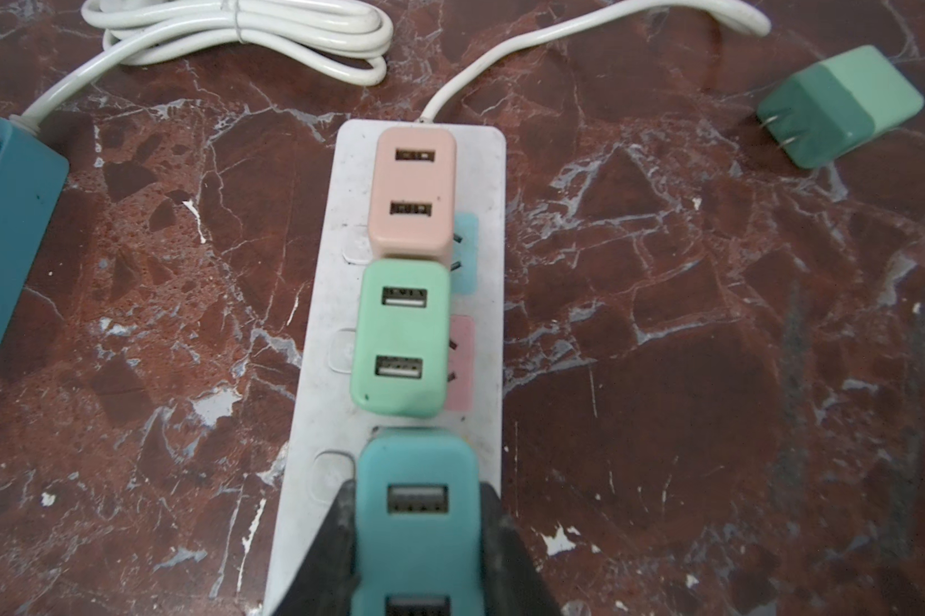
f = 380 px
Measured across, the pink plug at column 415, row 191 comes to 1 in.
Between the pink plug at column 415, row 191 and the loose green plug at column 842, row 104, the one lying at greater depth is the loose green plug.
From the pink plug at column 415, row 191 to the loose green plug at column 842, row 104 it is 8 in.
